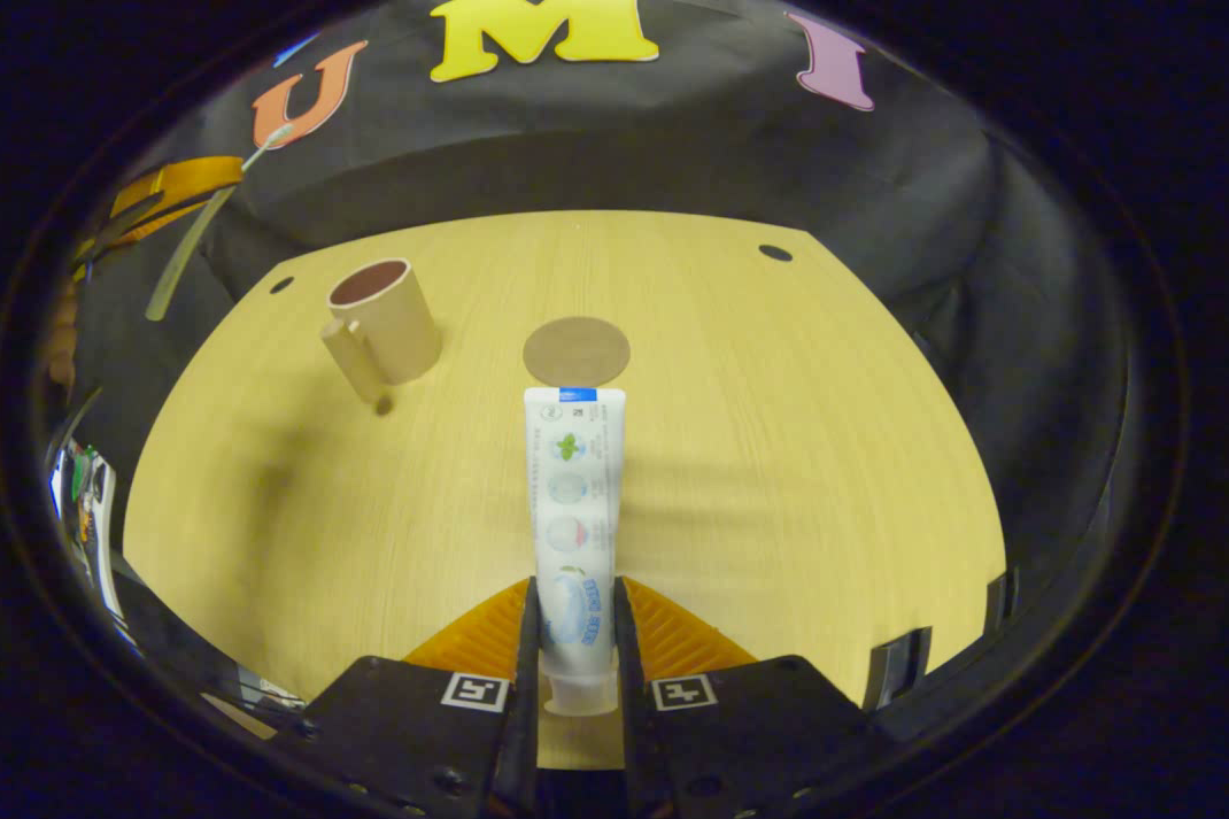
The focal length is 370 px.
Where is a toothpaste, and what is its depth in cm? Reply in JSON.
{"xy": [573, 505], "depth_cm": 11.6}
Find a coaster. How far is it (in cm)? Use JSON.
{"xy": [577, 350], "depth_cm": 31.5}
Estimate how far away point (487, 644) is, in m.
0.088
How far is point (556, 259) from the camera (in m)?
0.422
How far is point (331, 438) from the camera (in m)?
0.262
